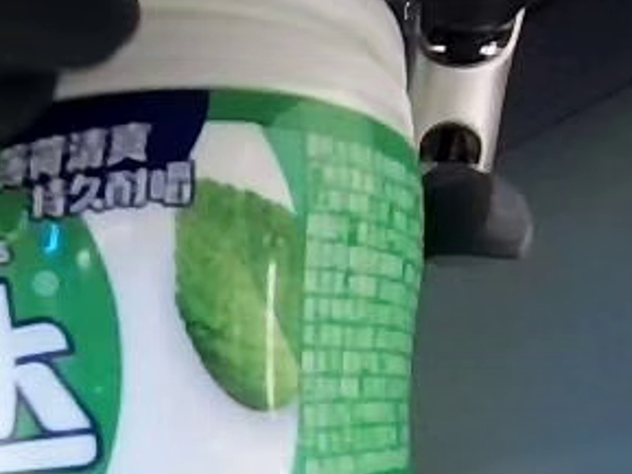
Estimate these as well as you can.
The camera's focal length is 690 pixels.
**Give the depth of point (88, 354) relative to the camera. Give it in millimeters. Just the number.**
67

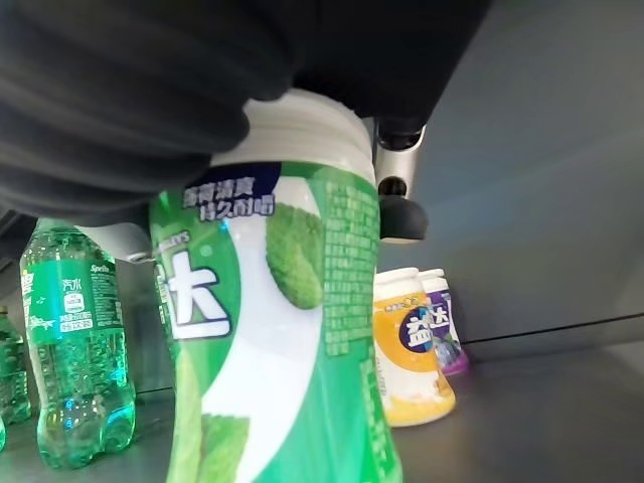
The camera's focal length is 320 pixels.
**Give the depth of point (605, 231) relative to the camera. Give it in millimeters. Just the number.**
245

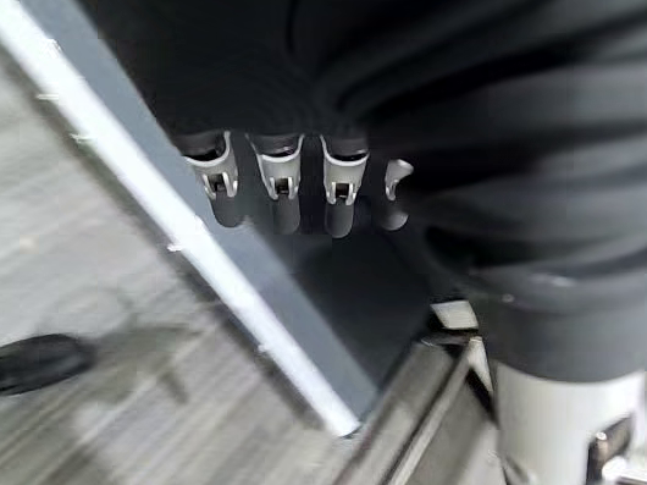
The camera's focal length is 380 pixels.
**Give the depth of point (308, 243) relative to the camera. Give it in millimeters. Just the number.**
612

